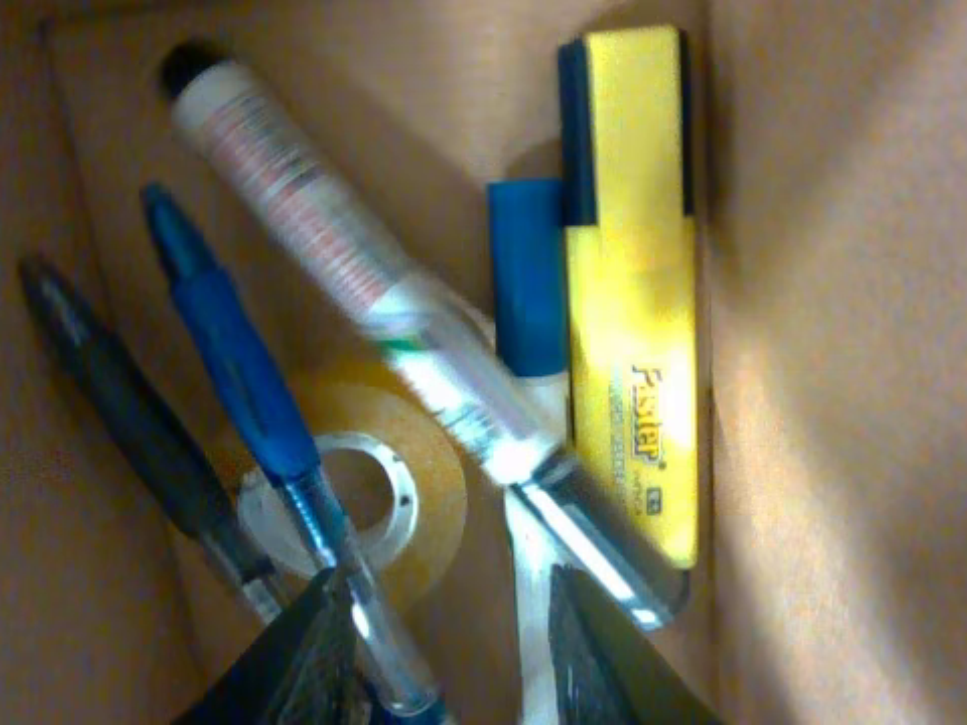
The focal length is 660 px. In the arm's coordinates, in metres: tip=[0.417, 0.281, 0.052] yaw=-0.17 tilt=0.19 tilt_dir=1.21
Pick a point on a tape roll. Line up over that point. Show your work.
Tape roll: pixel (365, 415)
Going straight down, the gripper lands at: (448, 472)
Offset right in the picture ~ -0.017 m
Offset up in the picture ~ 0.013 m
Picture right, in the arm's axes = (cos(yaw), sin(yaw)) = (cos(-0.17), sin(-0.17)) = (0.986, -0.169)
Picture up, in the arm's axes = (-sin(yaw), cos(yaw)) = (0.169, 0.986)
Move = offset right * picture right + offset up * picture up = -0.017 * (0.986, -0.169) + 0.013 * (0.169, 0.986) = (-0.015, 0.016) m
Target = tip + move = (0.417, 0.281) + (-0.015, 0.016) = (0.402, 0.297) m
Distance to move = sqrt((-0.015)**2 + 0.016**2) = 0.022 m
Lined up before the move (within 0.02 m)? 0.022 >= 0.02, so no
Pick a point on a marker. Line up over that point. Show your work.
Marker: pixel (230, 119)
Going straight down, the gripper lands at: (448, 472)
Offset right in the picture ~ -0.041 m
Offset up in the picture ~ 0.071 m
Picture right, in the arm's axes = (cos(yaw), sin(yaw)) = (cos(-0.17), sin(-0.17)) = (0.986, -0.169)
Picture up, in the arm's axes = (-sin(yaw), cos(yaw)) = (0.169, 0.986)
Move = offset right * picture right + offset up * picture up = -0.041 * (0.986, -0.169) + 0.071 * (0.169, 0.986) = (-0.028, 0.077) m
Target = tip + move = (0.417, 0.281) + (-0.028, 0.077) = (0.389, 0.358) m
Distance to move = sqrt((-0.028)**2 + 0.077**2) = 0.082 m
Lined up before the move (within 0.02 m)? 0.082 >= 0.02, so no
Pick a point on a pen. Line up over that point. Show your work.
Pen: pixel (150, 436)
Going straight down, the gripper lands at: (448, 472)
Offset right in the picture ~ -0.056 m
Offset up in the picture ~ 0.014 m
Picture right, in the arm's axes = (cos(yaw), sin(yaw)) = (cos(-0.17), sin(-0.17)) = (0.986, -0.169)
Picture up, in the arm's axes = (-sin(yaw), cos(yaw)) = (0.169, 0.986)
Move = offset right * picture right + offset up * picture up = -0.056 * (0.986, -0.169) + 0.014 * (0.169, 0.986) = (-0.053, 0.023) m
Target = tip + move = (0.417, 0.281) + (-0.053, 0.023) = (0.364, 0.304) m
Distance to move = sqrt((-0.053)**2 + 0.023**2) = 0.058 m
Lined up before the move (within 0.02 m)? 0.058 >= 0.02, so no
